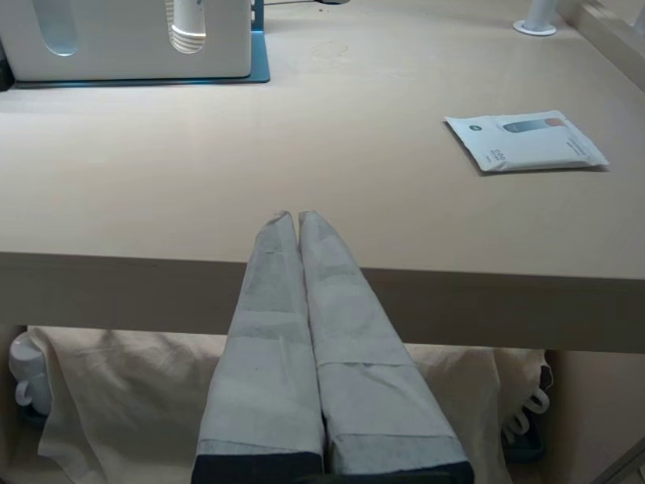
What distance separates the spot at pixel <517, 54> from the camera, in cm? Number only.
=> 70.5
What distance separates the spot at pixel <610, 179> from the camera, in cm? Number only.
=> 50.2
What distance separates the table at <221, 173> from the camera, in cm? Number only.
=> 45.9
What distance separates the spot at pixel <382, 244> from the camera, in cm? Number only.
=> 40.8
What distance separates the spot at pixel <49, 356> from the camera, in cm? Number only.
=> 66.0
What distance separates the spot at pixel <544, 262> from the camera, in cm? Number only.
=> 41.0
